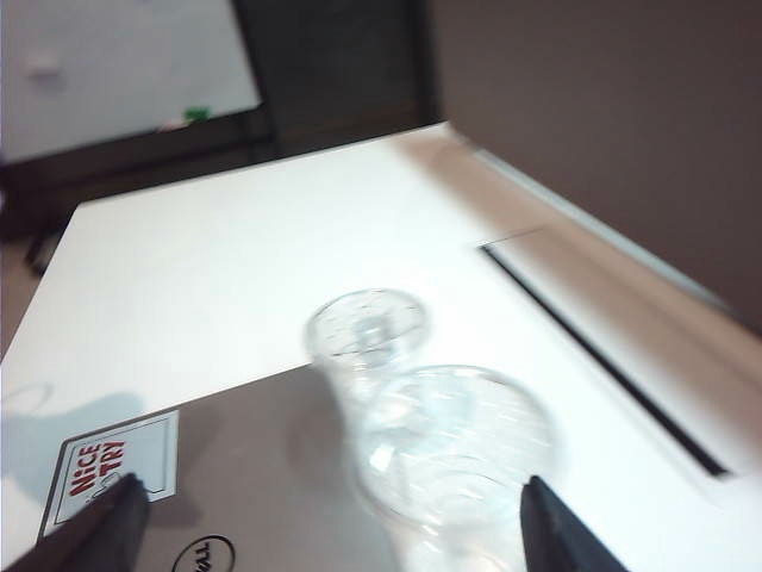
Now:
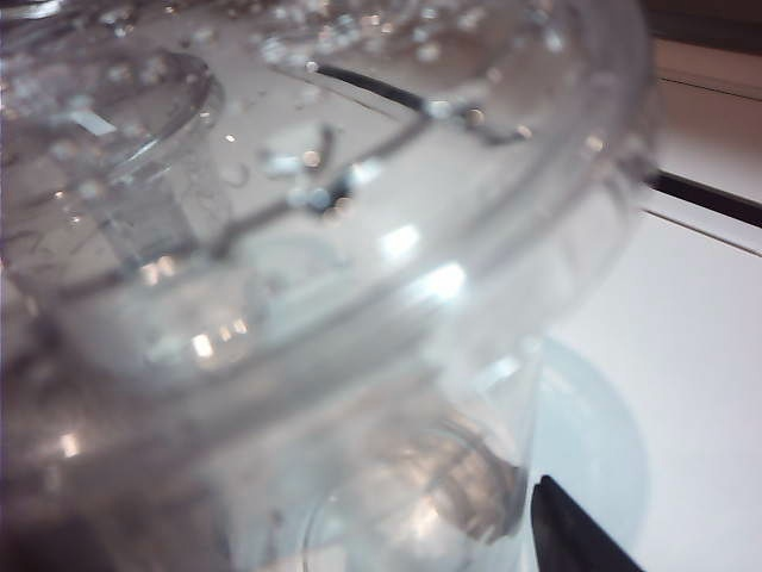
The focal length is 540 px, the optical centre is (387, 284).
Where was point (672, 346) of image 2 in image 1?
[604, 517]
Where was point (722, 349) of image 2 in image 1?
[627, 528]
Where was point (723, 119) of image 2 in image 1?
[715, 396]
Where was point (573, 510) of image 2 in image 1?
on the gripper
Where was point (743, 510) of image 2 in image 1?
out of view
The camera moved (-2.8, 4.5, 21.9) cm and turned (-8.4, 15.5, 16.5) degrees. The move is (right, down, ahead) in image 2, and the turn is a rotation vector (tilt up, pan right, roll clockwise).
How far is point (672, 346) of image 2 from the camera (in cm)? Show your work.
Match in image 1: (604, 517)
Lens distortion: small
With the camera's turn undone = (604, 517) rotated by (8.4, -15.5, -16.5) degrees = (483, 373)
Disparity in x = 483 - 672 = -189 px
Pixels from centre = 483 - 387 = 96 px
Depth = (focal length · move right - pixels from centre · move ahead) / disparity = (540 · (-2.8) - 96 · 21.9) / (-189) = (-1512 - 2102.4) / (-189) = -3614.4 / (-189) = 19.1 cm
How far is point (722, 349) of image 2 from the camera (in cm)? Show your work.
Match in image 1: (627, 528)
Lens distortion: small
With the camera's turn undone = (627, 528) rotated by (8.4, -15.5, -16.5) degrees = (502, 375)
Disparity in x = 502 - 722 = -220 px
Pixels from centre = 502 - 387 = 115 px
Depth = (focal length · move right - pixels from centre · move ahead) / disparity = (540 · (-2.8) - 115 · 21.9) / (-220) = (-1512 - 2518.5) / (-220) = -4030.5 / (-220) = 18.3 cm
